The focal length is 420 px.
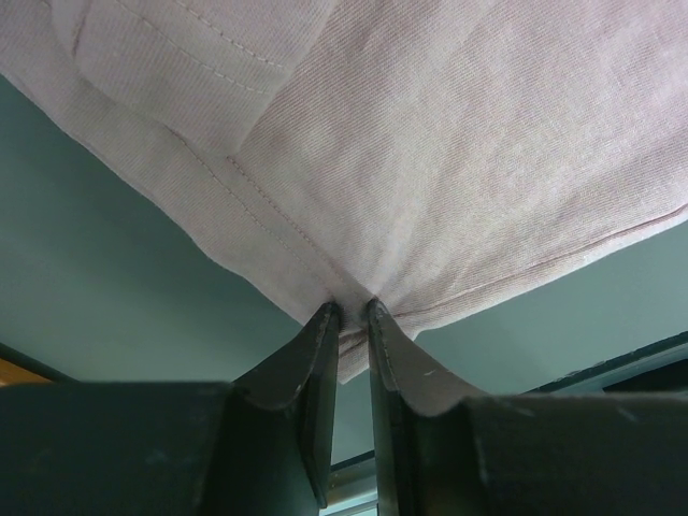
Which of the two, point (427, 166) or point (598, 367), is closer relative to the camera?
point (427, 166)

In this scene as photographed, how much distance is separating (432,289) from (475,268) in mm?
16

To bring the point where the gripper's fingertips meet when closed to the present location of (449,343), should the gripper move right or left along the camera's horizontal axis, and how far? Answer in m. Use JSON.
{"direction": "right", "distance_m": 0.038}

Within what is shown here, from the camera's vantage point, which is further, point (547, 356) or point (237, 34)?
point (547, 356)

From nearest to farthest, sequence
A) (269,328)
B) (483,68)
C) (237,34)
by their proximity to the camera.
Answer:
(237,34) → (483,68) → (269,328)

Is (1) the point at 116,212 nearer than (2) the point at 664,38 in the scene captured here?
No

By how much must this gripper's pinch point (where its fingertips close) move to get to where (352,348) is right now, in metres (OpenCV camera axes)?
(0.000, 0.015, 0.009)

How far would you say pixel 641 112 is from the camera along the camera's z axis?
0.105 meters

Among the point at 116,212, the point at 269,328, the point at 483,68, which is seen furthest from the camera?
the point at 269,328

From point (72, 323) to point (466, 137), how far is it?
0.154m

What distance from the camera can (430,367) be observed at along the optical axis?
87mm

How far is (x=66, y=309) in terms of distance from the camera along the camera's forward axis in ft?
0.499

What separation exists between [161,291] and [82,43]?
87 mm

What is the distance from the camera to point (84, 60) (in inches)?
3.14

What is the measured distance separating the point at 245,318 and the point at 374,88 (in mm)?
94

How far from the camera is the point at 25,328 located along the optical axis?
15.9cm

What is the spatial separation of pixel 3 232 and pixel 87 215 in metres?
0.030

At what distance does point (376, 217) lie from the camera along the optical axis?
12.3cm

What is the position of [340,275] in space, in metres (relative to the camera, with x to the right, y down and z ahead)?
(-0.003, 0.006, 0.138)

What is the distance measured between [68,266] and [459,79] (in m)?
0.135

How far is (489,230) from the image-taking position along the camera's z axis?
0.126m

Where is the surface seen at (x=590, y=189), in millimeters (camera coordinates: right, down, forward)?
(68, -20, 118)

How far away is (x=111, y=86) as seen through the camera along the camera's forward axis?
83 mm

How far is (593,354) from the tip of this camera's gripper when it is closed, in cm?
10.2

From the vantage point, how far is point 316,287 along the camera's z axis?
0.466 feet

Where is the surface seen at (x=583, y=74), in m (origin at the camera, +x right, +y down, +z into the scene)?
(0.056, -0.044, 0.099)

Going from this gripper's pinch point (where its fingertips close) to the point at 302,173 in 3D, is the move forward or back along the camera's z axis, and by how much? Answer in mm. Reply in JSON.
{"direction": "back", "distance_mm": 33}
